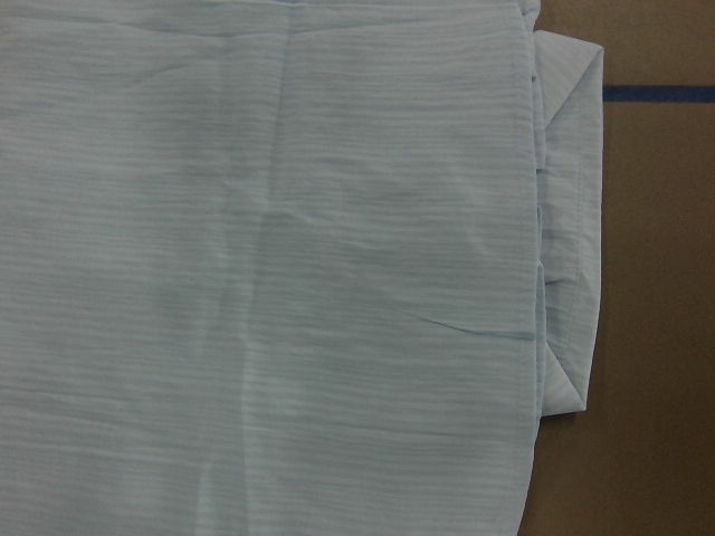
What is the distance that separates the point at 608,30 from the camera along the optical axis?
0.980ft

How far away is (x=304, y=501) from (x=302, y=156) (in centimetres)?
19.3

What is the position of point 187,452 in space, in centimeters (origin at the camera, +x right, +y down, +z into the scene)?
(-9.7, 10.5, 29.2)

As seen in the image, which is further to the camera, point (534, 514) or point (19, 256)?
point (19, 256)

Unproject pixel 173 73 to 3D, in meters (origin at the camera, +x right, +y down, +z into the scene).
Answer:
(-0.114, -0.120, 0.319)

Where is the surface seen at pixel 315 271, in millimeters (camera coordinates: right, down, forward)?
(-25, 3, 296)

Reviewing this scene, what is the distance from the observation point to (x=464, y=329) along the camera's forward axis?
28.3 cm

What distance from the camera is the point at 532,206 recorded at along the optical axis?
0.284 m

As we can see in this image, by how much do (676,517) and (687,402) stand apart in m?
0.058

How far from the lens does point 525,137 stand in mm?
285

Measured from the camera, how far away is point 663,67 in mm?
291

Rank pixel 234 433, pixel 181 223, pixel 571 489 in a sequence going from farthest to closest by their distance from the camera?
pixel 181 223
pixel 234 433
pixel 571 489

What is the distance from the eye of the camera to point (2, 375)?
0.312m

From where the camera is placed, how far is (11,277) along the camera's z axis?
1.051 feet

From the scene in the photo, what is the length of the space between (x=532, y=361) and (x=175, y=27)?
0.295 metres

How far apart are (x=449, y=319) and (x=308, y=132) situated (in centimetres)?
13.4

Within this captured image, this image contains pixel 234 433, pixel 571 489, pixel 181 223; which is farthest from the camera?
pixel 181 223

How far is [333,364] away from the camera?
0.289 meters

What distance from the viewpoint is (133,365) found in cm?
30.3

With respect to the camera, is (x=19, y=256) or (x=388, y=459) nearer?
(x=388, y=459)

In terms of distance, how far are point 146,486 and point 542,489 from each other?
0.708 ft

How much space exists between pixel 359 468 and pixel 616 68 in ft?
0.877
